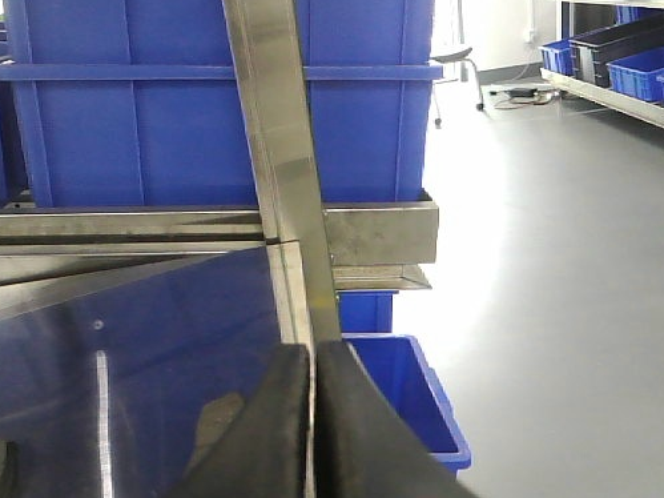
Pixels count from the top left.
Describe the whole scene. Blue plastic bins sit on and below a metal rack in an indoor space with a smooth grey floor. More blue and dark bins are on shelving at the upper right, and part of a chair is visible in the background. Dark gripper parts reach in from the bottom edge.
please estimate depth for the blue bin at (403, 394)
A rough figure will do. 144 centimeters
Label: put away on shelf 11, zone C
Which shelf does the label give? Shelf 11
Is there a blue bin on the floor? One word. Yes
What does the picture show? It shows a metal rack with blue plastic bins in a room with a grey floor, seen past a dark gripper.
